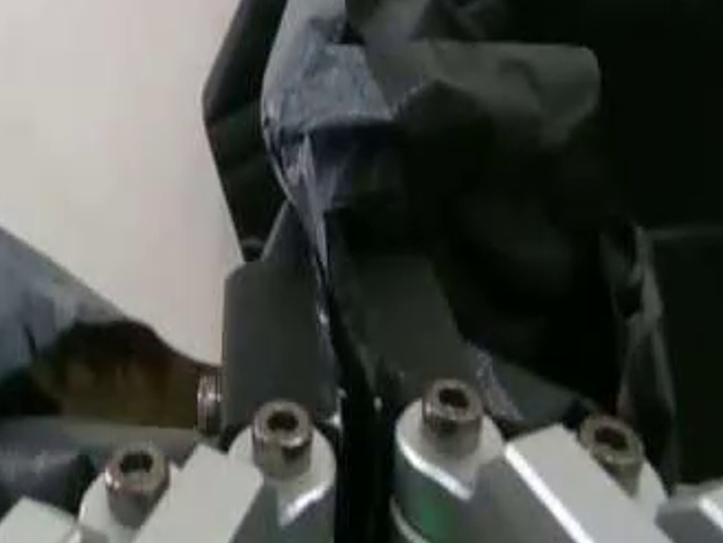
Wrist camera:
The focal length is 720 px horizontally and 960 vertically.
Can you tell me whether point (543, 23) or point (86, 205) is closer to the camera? point (543, 23)
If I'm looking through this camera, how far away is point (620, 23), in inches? 15
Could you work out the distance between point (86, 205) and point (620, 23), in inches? 15
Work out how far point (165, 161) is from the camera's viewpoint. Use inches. 20
